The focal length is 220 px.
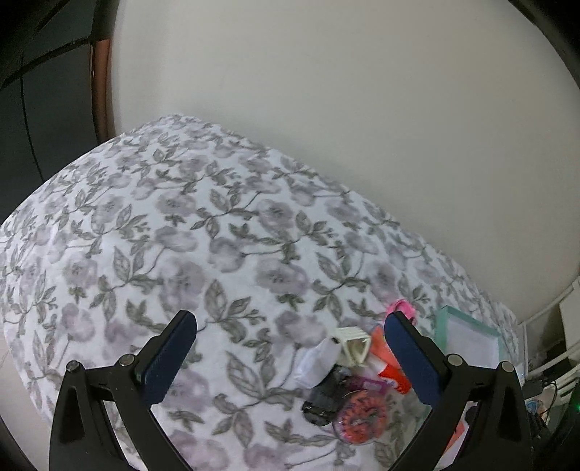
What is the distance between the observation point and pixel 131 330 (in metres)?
0.202

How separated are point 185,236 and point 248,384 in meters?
0.218

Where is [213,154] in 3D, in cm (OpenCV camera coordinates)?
(-16.7, -21.0, 44.4)

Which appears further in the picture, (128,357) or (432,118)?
(432,118)

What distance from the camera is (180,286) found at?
0.837 feet

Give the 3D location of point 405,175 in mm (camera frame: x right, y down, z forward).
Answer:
(253, -160, 420)

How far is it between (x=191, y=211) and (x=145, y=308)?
172 millimetres

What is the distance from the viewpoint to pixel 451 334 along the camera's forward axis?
1.012 ft

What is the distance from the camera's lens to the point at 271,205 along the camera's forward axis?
0.385 meters

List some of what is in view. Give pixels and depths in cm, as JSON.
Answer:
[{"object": "floral bedspread", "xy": [181, 235], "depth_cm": 30.1}]

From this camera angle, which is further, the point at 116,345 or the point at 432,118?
the point at 432,118

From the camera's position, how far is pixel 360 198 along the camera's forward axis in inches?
18.45

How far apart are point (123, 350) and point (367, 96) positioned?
23.05 inches

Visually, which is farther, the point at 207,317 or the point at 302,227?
the point at 302,227

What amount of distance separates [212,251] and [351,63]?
0.458 meters

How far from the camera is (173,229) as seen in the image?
30.4 cm

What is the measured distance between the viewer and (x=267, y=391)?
0.209 metres

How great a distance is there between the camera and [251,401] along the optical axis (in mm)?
198
